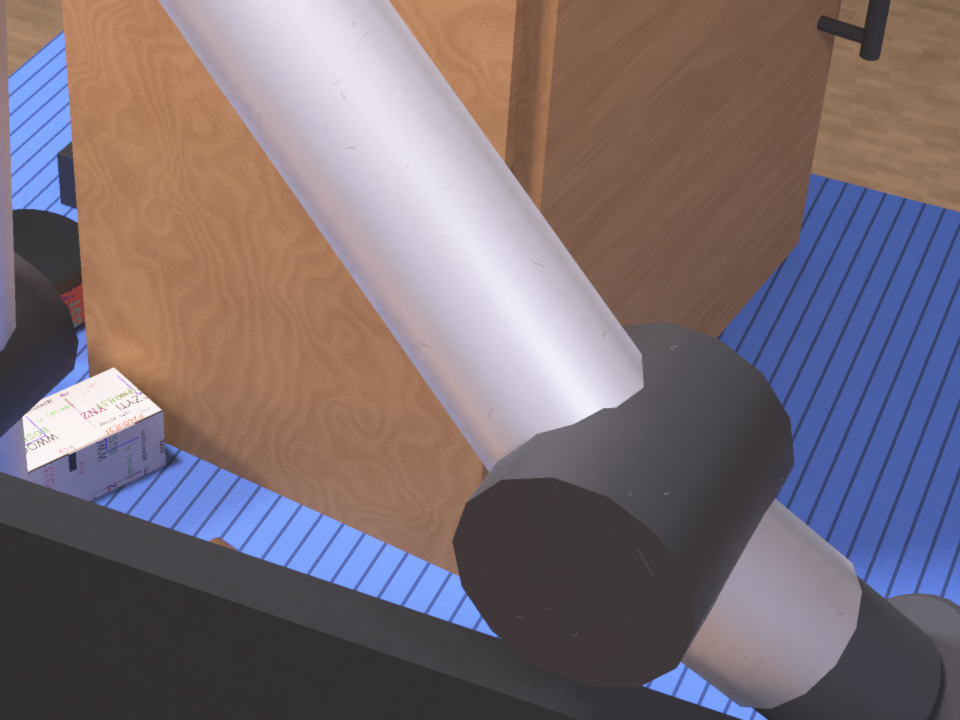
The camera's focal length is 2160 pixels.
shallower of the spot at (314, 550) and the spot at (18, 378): the spot at (18, 378)
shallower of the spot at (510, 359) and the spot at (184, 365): the spot at (510, 359)
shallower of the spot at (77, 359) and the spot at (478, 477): the spot at (478, 477)
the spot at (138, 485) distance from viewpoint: 107.0 centimetres
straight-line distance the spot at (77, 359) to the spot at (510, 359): 62.2 centimetres
